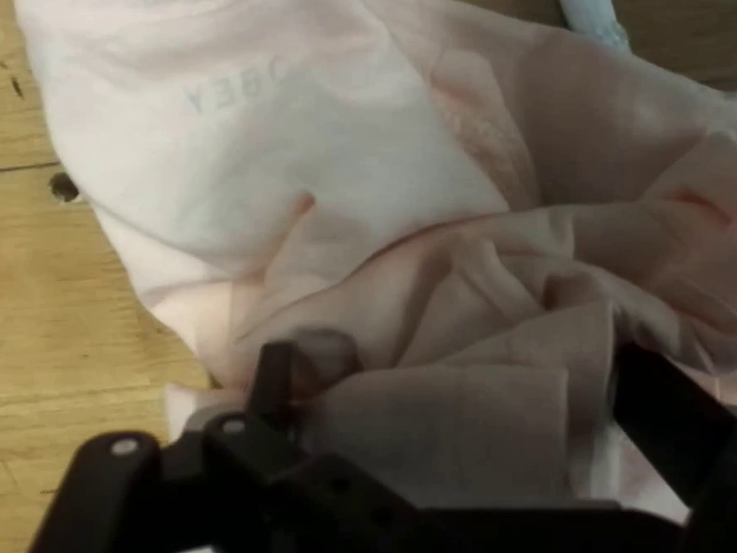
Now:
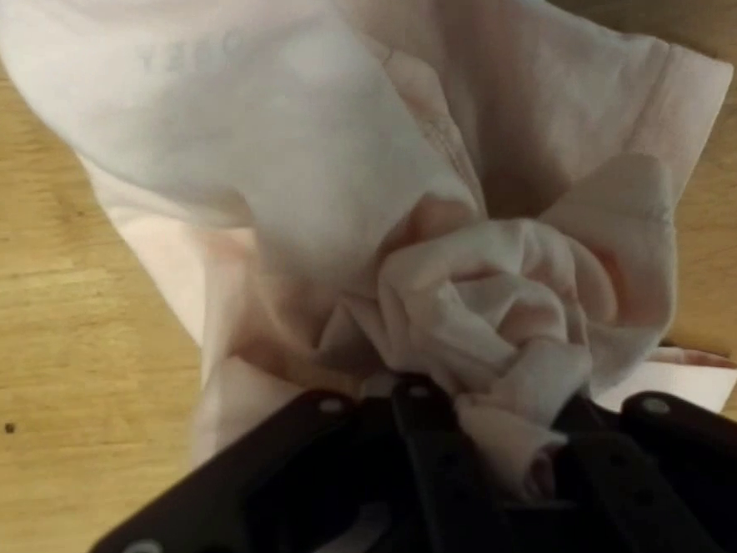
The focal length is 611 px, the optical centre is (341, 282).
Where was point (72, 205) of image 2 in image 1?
[152, 322]
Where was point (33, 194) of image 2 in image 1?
[115, 312]
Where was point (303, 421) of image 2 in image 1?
on the gripper
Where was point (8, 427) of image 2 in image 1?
hidden
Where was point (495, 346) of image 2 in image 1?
moved
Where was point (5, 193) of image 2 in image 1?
[88, 311]
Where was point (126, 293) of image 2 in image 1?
hidden
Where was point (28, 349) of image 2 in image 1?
hidden
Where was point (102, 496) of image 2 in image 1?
out of view
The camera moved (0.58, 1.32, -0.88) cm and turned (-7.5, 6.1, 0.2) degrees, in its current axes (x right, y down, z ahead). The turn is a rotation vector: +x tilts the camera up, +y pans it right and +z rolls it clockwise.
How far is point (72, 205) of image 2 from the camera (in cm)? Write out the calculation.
Same point in image 1: (152, 322)
Lens distortion: small
With the camera's turn undone = (152, 322) rotated by (7.5, -6.1, -0.2) degrees = (78, 243)
Parallax in y = 243 − 205 = 38 px
Pixels from centre = 243 − 282 = -39 px
Depth = (focal length × move down − pixels from centre × move ahead) / parallax = (611 × 1.32 − (-39) × (-0.88)) / 38 = (806.52 − 34.32) / 38 = 772.2 / 38 = 20.3 cm
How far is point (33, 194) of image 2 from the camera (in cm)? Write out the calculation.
Same point in image 1: (115, 312)
Lens distortion: small
With the camera's turn undone = (115, 312) rotated by (7.5, -6.1, -0.2) degrees = (37, 232)
Parallax in y = 232 − 194 = 38 px
Pixels from centre = 232 − 282 = -50 px
Depth = (focal length × move down − pixels from centre × move ahead) / parallax = (611 × 1.32 − (-50) × (-0.88)) / 38 = (806.52 − 44) / 38 = 762.52 / 38 = 20.1 cm
